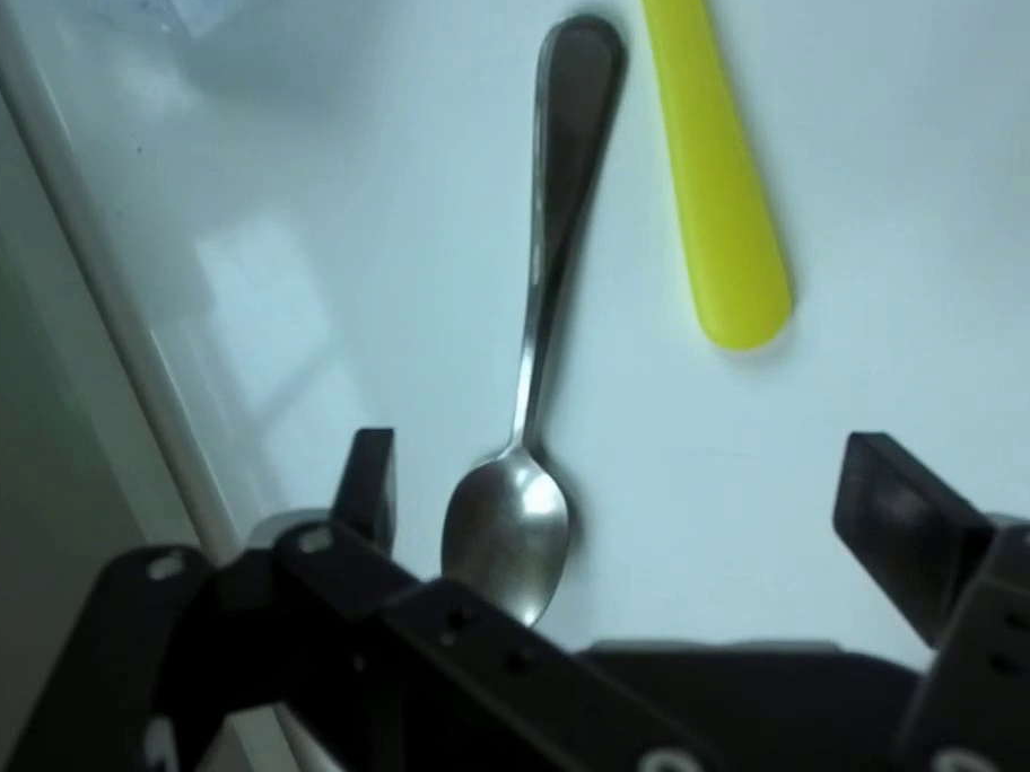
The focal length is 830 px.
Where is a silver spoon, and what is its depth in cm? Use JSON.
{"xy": [537, 327], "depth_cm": 21.3}
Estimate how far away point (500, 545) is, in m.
0.23
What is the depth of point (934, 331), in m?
0.20
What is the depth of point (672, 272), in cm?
20.8
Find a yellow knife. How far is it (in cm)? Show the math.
Location: (716, 186)
Edge pixels: (669, 160), (752, 143)
Size in the image = √((752 − 669)² + (160 − 143)²) = 85 px
Actual size ≈ 1.9 cm
Depth = focal length × actual size ÷ size in the image = 830 × 1.9 ÷ 85 = 18.6 cm
